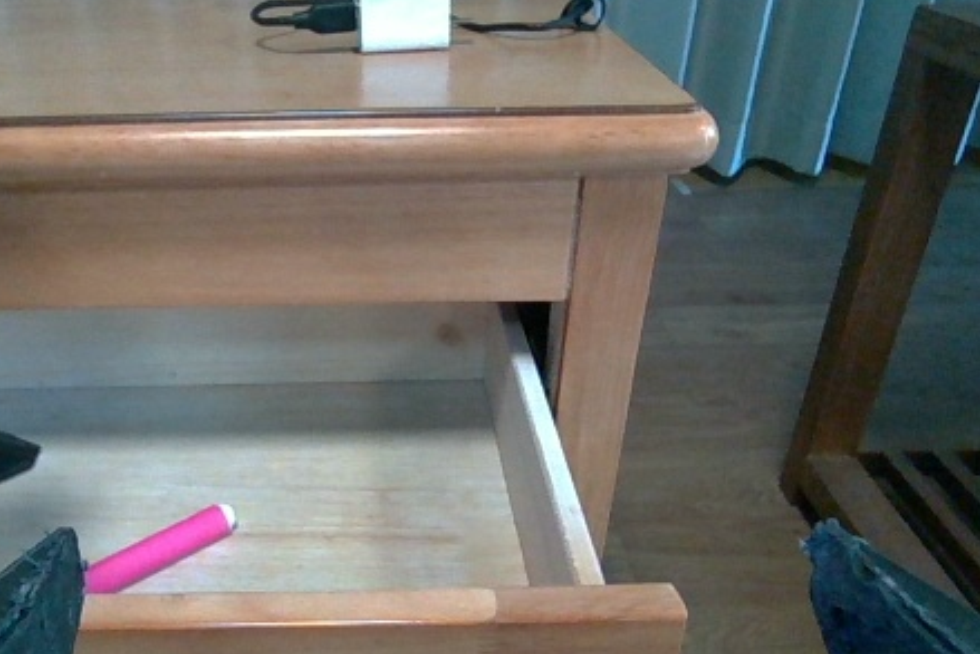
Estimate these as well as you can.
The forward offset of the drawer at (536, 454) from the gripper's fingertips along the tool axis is 23cm.
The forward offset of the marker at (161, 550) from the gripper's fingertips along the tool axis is 24cm.
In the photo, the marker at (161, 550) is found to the left of the gripper.
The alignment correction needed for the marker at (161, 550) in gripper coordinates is 10cm to the left and 22cm down.
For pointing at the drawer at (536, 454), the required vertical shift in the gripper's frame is down.
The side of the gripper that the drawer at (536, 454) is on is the right.
